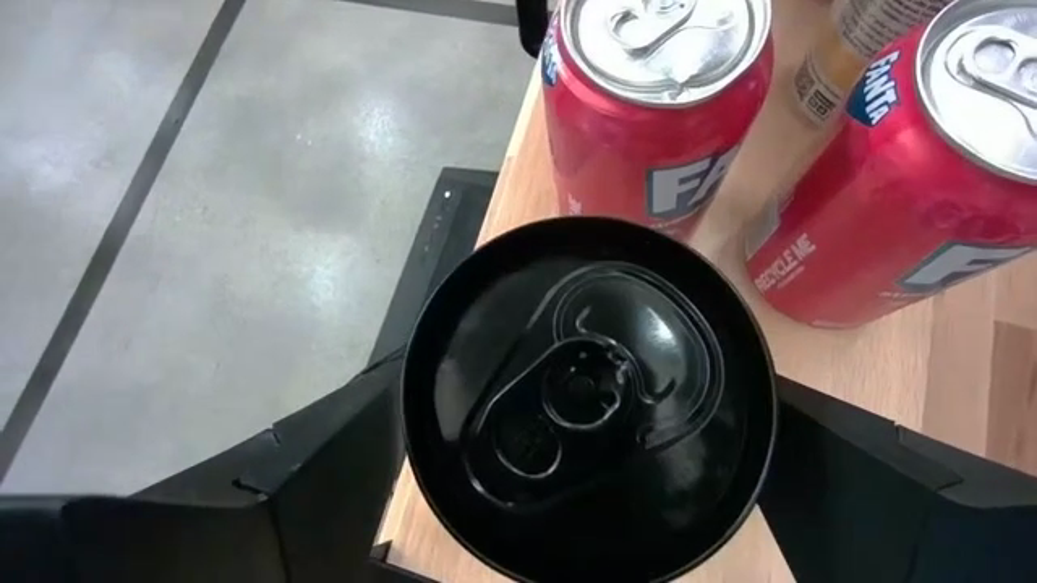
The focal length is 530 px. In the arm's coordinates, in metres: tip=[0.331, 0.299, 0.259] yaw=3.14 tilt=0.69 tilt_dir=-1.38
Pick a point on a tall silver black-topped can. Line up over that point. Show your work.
Tall silver black-topped can: at (585, 397)
Where the gripper would land: (570, 387)
Gap right in the image ≈ 0.004 m
Gap up in the image ≈ -0.004 m
Image right, in the arm's axes = (cos(yaw), sin(yaw)) = (cos(3.14), sin(3.14)) = (-1.000, 0.002)
Image up, in the arm's axes = (-sin(yaw), cos(yaw)) = (-0.002, -1.000)
Move = gap right · image right + gap up · image up = 0.004 · (-1.000, 0.002) + (-0.004) · (-0.002, -1.000) = (-0.004, 0.004) m
New position = tip + move = (0.331, 0.299) + (-0.004, 0.004) = (0.327, 0.303) m
Length of the move = √((-0.004)² + 0.004²) = 0.006 m
Lined up before the move (within 0.02 m)? 0.006 < 0.02, so yes
